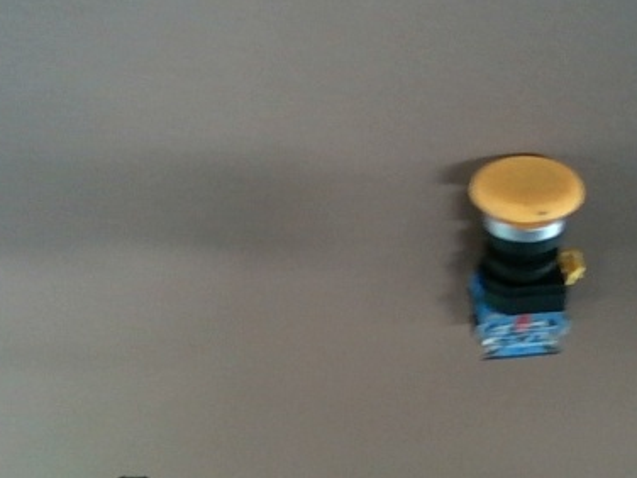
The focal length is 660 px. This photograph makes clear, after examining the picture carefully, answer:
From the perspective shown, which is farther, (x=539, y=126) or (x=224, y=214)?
(x=224, y=214)

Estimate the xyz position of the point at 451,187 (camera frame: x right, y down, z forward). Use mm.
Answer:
(52, -20, 255)

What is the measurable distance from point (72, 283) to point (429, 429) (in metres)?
0.184

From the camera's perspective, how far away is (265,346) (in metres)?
0.304

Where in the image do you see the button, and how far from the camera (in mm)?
(524,258), 238 mm

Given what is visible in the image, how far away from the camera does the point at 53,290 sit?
0.292 metres

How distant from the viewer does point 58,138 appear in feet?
0.829

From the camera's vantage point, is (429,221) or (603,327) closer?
(429,221)

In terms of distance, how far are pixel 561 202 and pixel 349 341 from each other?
0.120 metres

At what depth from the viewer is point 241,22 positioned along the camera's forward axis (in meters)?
0.225

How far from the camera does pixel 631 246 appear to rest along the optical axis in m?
0.265

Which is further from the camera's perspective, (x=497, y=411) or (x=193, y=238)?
(x=497, y=411)

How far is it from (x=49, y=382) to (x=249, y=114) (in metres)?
0.173

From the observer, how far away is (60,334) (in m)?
0.306

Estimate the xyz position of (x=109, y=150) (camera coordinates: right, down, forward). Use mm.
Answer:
(-77, -33, 254)

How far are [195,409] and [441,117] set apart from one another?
7.45 inches

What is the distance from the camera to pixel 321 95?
9.34 inches

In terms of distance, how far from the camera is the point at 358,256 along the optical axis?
0.901 feet
